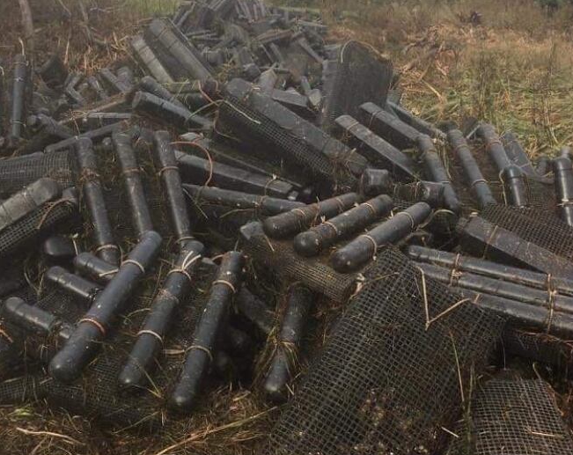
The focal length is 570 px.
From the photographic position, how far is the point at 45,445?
377 cm

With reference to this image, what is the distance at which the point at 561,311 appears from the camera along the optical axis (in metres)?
4.13

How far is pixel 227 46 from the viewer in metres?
12.8

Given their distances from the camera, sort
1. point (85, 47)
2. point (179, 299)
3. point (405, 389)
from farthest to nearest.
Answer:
point (85, 47) > point (179, 299) > point (405, 389)

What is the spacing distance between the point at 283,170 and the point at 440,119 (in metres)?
5.52

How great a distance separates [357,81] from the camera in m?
7.69

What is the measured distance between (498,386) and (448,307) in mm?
615

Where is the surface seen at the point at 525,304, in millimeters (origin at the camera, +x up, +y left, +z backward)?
(-567, -1746, -4164)

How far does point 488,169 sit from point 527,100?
5697 mm

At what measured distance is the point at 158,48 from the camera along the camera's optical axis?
10167mm

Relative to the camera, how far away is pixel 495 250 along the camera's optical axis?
15.6 ft

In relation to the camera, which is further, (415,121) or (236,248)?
(415,121)

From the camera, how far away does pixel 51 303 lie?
15.5 ft

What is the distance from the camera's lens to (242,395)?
13.3 ft

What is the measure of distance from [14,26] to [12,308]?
10483 mm

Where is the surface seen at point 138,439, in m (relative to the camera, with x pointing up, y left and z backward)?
(-1.44, 1.00, -3.91)

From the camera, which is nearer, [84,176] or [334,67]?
[84,176]

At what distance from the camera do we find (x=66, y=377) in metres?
3.98

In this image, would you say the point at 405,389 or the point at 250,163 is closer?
the point at 405,389

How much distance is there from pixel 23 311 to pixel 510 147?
5701 mm

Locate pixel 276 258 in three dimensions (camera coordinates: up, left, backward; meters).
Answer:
(-0.24, 0.08, -4.52)

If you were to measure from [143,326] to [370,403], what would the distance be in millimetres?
1768

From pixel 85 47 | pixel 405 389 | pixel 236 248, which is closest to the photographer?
pixel 405 389
